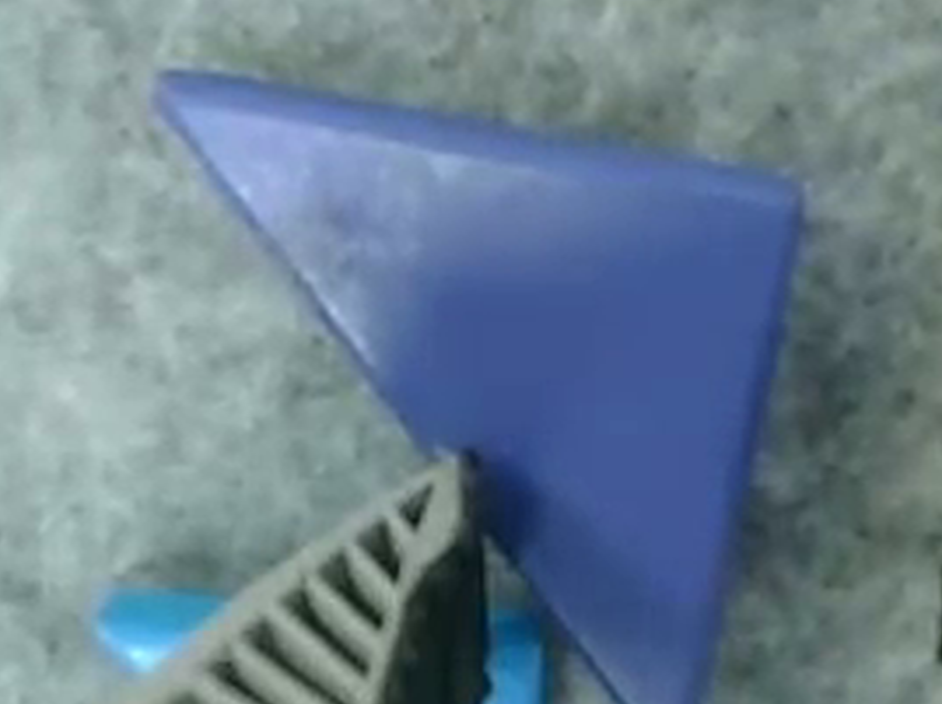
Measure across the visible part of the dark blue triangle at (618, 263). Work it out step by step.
Actual span ≈ 2.9 cm
Edge pixels: (407, 428), (741, 168)
Span in the image = √((741 − 407)² + (428 − 168)²) = 423 px
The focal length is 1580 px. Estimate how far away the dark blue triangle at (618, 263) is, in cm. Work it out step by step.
Depth = focal length × actual span ÷ span in the image = 1580 × 2.9 ÷ 423 = 10.8 cm
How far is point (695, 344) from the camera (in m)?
0.107
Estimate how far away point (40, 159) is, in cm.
11.1
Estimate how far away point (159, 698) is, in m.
0.090
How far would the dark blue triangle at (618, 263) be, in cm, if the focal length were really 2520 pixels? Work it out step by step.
Depth = focal length × actual span ÷ span in the image = 2520 × 2.9 ÷ 423 = 17.3 cm
